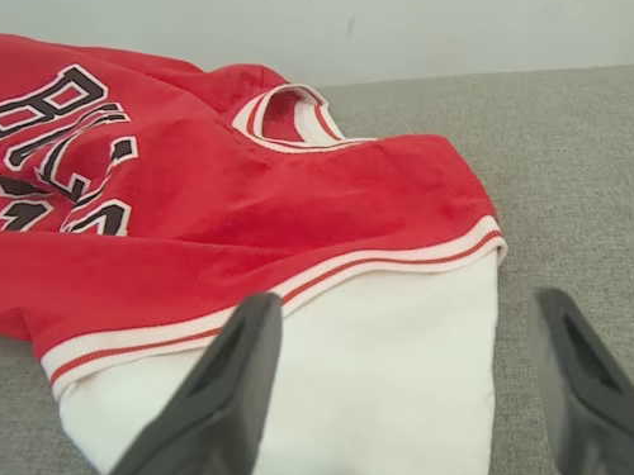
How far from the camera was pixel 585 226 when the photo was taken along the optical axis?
0.777 feet

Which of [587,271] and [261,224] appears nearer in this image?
[587,271]

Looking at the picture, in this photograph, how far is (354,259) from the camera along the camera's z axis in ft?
0.725

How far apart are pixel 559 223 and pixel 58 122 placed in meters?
0.240

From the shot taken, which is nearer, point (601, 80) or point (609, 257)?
point (609, 257)

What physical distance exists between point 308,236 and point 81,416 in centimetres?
9.7

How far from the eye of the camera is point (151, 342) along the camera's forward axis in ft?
0.696

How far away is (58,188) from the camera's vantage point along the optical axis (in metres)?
0.302

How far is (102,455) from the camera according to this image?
18.4 centimetres

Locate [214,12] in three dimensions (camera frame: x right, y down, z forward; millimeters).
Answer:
(-88, -200, 597)

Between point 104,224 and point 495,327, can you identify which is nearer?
point 495,327

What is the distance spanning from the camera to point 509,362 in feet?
0.626

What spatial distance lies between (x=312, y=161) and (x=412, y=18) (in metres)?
0.341

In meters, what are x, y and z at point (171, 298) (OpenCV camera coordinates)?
(-0.049, 0.022, 0.226)

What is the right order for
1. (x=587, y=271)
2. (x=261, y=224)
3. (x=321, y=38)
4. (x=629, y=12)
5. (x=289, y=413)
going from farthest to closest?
(x=321, y=38) → (x=629, y=12) → (x=261, y=224) → (x=587, y=271) → (x=289, y=413)

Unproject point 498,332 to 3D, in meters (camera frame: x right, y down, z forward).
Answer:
(0.060, 0.032, 0.201)

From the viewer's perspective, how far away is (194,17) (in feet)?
1.981

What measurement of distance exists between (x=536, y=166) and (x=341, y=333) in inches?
5.37

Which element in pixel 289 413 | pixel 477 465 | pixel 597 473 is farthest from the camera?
pixel 289 413

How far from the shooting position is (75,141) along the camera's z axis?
0.288 m

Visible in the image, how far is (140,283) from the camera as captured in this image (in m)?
0.231

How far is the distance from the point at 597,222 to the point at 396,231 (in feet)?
0.270

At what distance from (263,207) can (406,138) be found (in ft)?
0.214
